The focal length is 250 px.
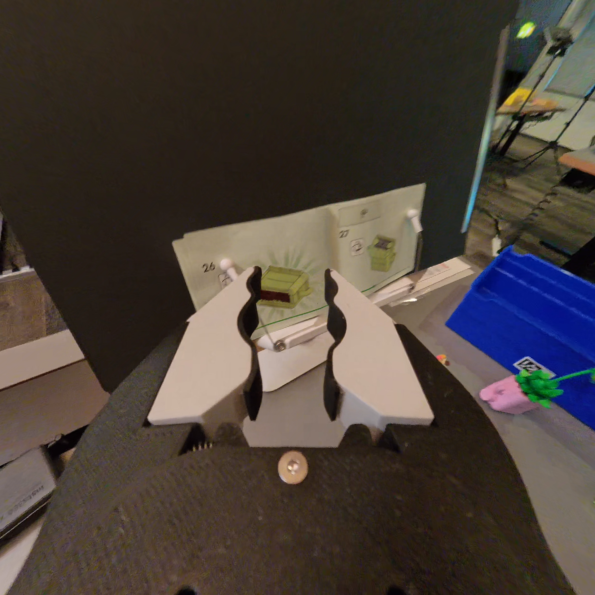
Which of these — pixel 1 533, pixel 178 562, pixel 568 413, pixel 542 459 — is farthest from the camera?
pixel 568 413

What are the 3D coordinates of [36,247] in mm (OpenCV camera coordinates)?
(-147, -28, 141)

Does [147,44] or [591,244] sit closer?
[147,44]

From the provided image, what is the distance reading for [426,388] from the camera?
0.231 feet

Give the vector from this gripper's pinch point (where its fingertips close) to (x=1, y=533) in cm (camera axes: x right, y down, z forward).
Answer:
(-25.5, 21.8, 6.2)

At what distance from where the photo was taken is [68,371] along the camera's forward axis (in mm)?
333

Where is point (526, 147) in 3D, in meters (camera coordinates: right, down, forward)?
(4.028, -2.635, 4.399)

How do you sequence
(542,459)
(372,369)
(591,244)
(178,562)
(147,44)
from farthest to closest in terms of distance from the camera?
(591,244) > (542,459) > (147,44) > (372,369) > (178,562)

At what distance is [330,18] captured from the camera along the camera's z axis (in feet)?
0.564

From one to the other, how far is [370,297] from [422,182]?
0.142 metres

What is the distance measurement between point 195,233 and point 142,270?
44 millimetres

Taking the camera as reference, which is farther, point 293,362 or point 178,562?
point 293,362

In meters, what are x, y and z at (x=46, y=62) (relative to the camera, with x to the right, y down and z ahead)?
(-0.120, -0.113, 0.120)

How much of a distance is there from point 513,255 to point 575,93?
6955 mm

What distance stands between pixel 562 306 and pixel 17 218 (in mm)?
742

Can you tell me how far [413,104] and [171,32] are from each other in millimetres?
208

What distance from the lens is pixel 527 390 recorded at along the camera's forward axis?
32.9 centimetres

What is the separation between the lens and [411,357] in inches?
3.15

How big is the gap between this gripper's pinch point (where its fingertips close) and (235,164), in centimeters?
9.4

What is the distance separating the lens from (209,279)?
19.7 centimetres

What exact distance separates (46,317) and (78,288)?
1.424 meters

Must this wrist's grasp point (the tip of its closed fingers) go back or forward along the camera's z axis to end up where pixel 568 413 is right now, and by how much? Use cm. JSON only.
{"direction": "forward", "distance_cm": 22.8}

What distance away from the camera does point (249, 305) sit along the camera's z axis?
104 millimetres

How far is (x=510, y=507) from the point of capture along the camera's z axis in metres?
0.048

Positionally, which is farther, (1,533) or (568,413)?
(568,413)

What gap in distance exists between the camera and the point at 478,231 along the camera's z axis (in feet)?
7.295

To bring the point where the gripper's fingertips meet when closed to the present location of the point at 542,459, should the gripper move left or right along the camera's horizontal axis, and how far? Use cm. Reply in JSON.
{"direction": "right", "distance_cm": 32.5}
